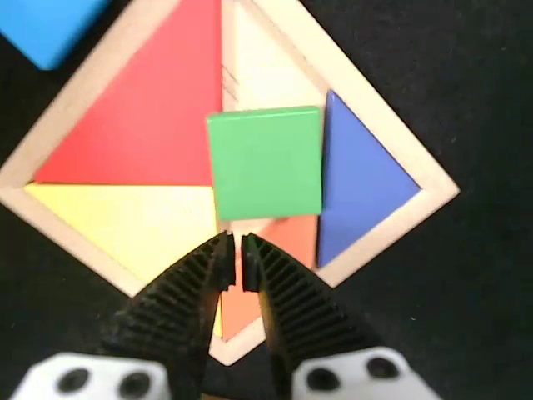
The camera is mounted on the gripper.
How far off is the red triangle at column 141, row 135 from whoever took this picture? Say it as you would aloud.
Thirteen centimetres.
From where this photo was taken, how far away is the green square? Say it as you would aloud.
Thirteen centimetres.
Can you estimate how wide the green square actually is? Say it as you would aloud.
Four centimetres.
